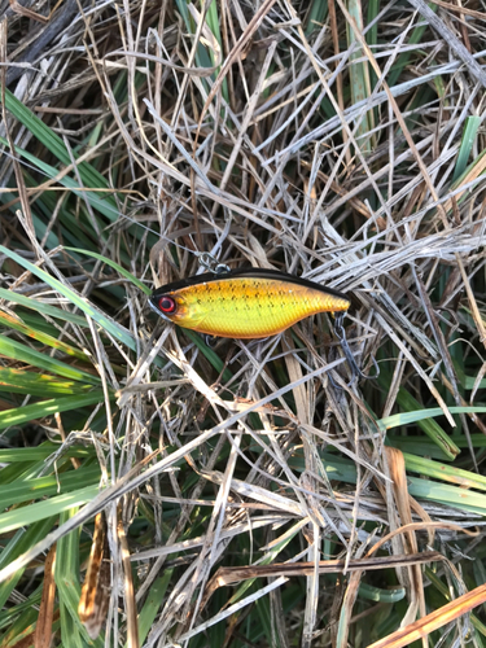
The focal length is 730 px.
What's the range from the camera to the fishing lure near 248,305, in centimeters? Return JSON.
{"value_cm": 24.6}
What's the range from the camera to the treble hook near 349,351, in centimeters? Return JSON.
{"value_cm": 25.8}
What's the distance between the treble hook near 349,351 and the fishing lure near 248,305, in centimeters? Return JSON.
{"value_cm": 4.1}
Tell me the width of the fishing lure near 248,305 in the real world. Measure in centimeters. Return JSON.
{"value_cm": 2.3}
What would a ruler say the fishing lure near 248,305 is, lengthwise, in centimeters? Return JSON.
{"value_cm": 6.5}
